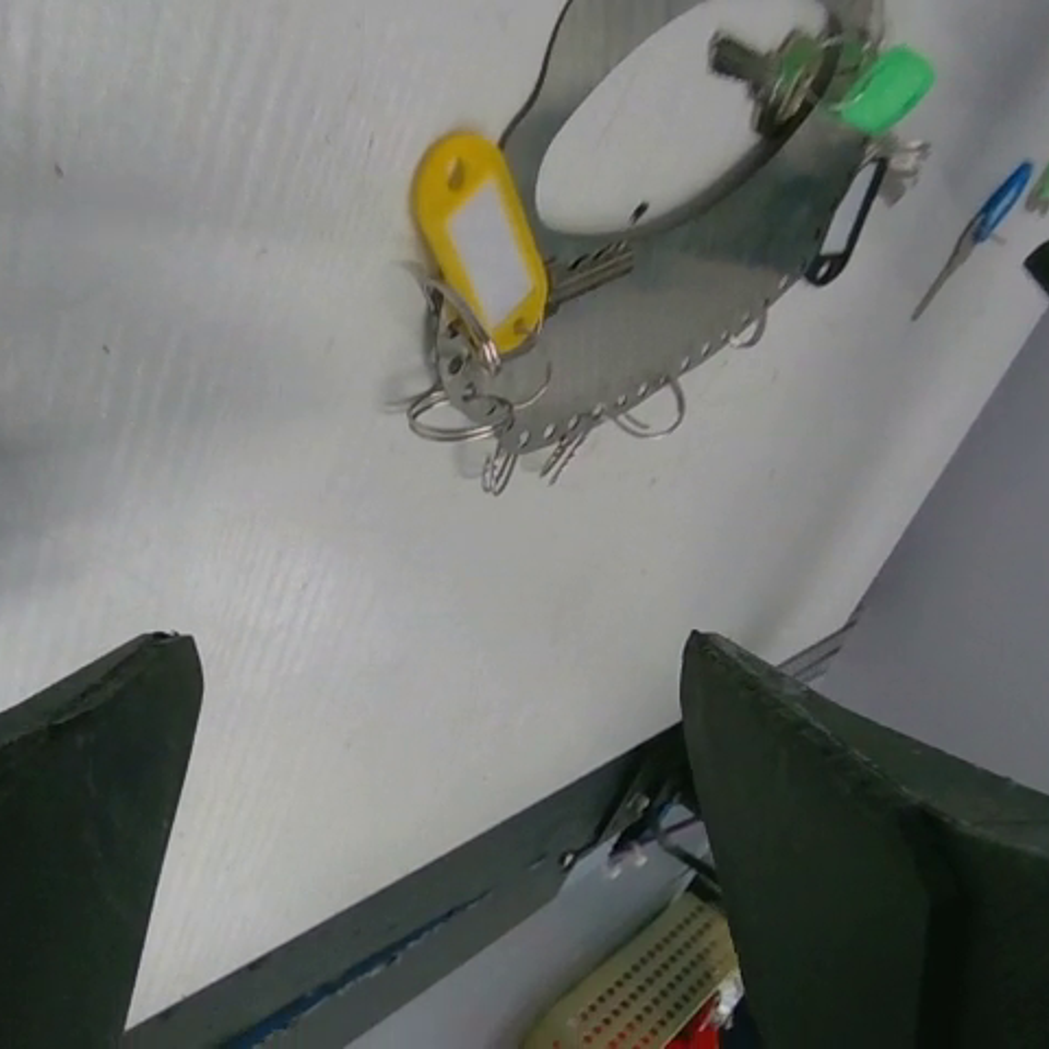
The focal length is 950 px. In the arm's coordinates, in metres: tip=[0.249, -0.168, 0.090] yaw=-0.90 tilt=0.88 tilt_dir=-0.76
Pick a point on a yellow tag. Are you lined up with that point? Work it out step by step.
Yellow tag: at (466, 202)
Where the gripper would land if lowered vertically: (199, 494)
Error right in the image: about 0.064 m
Error up in the image: about 0.036 m
Image right, in the arm's axes = (cos(yaw), sin(yaw)) = (cos(-0.90), sin(-0.90)) = (0.622, -0.783)
Image up, in the arm's axes = (-sin(yaw), cos(yaw)) = (0.783, 0.622)
Move = error right * image right + error up * image up = 0.064 * (0.622, -0.783) + 0.036 * (0.783, 0.622) = (0.068, -0.028) m
Goal = tip + move = (0.249, -0.168) + (0.068, -0.028) = (0.317, -0.196) m
Length of the move = sqrt(0.068^2 + (-0.028)^2) = 0.074 m
Lined up (within 0.02 m)? 0.074 >= 0.02, so no
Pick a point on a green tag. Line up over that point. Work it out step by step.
Green tag: at (890, 88)
Where the gripper would land if lowered vertically: (199, 494)
Error right in the image: about 0.222 m
Error up in the image: about 0.022 m
Image right, in the arm's axes = (cos(yaw), sin(yaw)) = (cos(-0.90), sin(-0.90)) = (0.622, -0.783)
Image up, in the arm's axes = (-sin(yaw), cos(yaw)) = (0.783, 0.622)
Move = error right * image right + error up * image up = 0.222 * (0.622, -0.783) + 0.022 * (0.783, 0.622) = (0.155, -0.160) m
Goal = tip + move = (0.249, -0.168) + (0.155, -0.160) = (0.404, -0.328) m
Length of the move = sqrt(0.155^2 + (-0.160)^2) = 0.223 m
Already lined up (within 0.02 m)? 0.223 >= 0.02, so no
